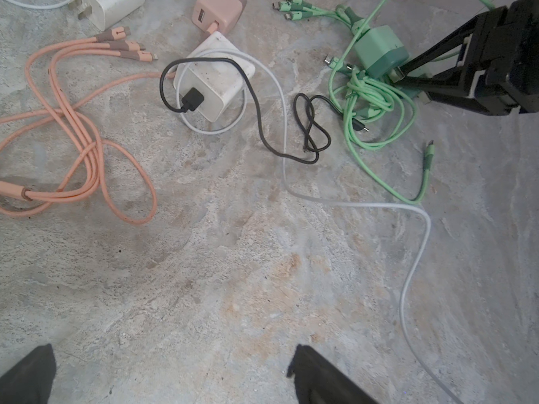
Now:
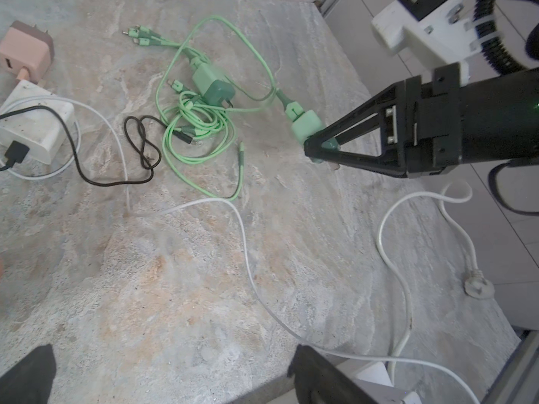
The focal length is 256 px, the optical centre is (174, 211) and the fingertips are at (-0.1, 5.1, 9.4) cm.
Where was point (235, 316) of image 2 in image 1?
[363, 356]
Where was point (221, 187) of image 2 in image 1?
[375, 207]
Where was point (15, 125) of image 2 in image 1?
[203, 72]
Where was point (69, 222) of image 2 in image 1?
[217, 184]
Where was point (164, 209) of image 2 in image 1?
[310, 207]
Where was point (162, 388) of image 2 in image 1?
[270, 394]
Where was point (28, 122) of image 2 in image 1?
[214, 72]
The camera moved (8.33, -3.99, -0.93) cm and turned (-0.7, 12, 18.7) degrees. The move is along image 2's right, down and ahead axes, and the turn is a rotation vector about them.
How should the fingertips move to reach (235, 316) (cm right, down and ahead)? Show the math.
In image 1: (363, 356)
Lens distortion: small
With the camera's turn undone = (363, 356) rotated by (0.7, -12, -18.7) degrees = (320, 283)
Shift in x = 320 − 235 = 85 px
Pixels from centre = 320 − 174 = 146 px
Depth = (focal length × move right − pixels from centre × move ahead) ÷ shift = (256 × 8.33 − 146 × (-0.93)) ÷ 85 = (2132.48 − (-135.78)) ÷ 85 = 2268.26 ÷ 85 = 26.7 cm
Right of the camera ≈ 6.4 cm
Down from the camera ≈ 10.3 cm
From the fingertips = (right, down, depth) − fingertips = (6.4, 10.3, 26.7) − (-0.1, 5.1, 9.4) = (6.5, 5.2, 17.3) cm
Would the fingertips close on that exact spot? no
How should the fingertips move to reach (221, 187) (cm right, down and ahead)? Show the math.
In image 1: (375, 207)
Lens distortion: small
With the camera's turn undone = (375, 207) rotated by (0.7, -12, -18.7) degrees = (290, 156)
Shift in x = 290 − 221 = 69 px
Pixels from centre = 290 − 174 = 116 px
Depth = (focal length × move right − pixels from centre × move ahead) ÷ shift = (256 × 8.33 − 116 × (-0.93)) ÷ 69 = (2132.48 − (-107.88)) ÷ 69 = 2240.36 ÷ 69 = 32.5 cm
Right of the camera ≈ 6.0 cm
Down from the camera ≈ -2.8 cm
From the fingertips = (right, down, depth) − fingertips = (6.0, -2.8, 32.5) − (-0.1, 5.1, 9.4) = (6.1, -7.9, 23.1) cm
Would the fingertips close on that exact spot? no
